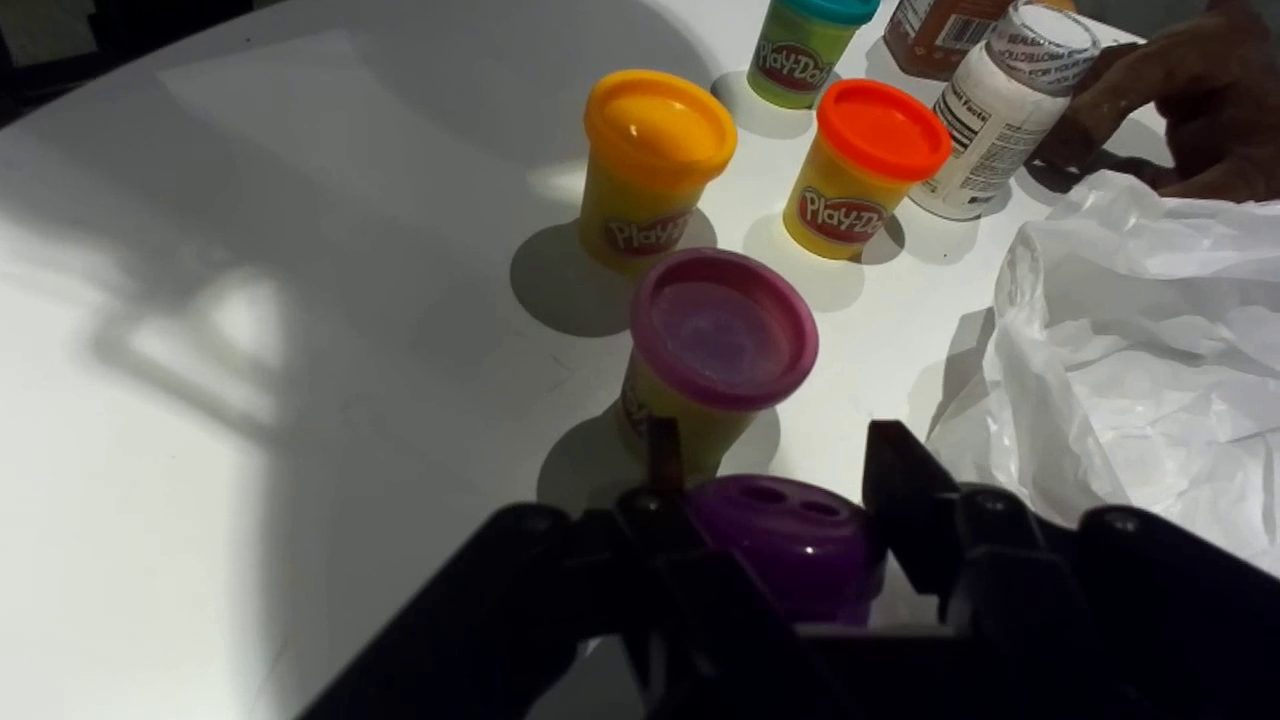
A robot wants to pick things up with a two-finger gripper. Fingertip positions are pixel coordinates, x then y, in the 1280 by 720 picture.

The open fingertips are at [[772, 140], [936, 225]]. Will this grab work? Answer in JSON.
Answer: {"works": true}

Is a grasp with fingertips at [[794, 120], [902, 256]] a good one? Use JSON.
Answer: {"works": true}

